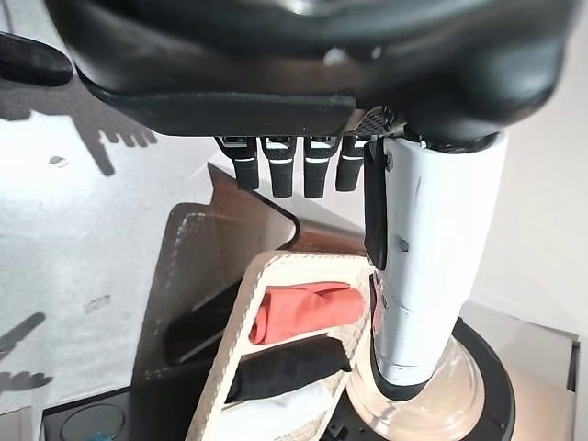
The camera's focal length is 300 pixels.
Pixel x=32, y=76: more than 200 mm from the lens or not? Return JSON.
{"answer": true}
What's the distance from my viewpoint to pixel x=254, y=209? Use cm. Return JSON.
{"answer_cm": 74.2}
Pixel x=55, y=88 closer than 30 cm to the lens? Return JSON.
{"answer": false}
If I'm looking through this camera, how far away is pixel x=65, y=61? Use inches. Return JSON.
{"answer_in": 18.0}
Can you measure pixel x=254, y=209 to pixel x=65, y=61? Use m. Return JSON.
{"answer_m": 0.435}
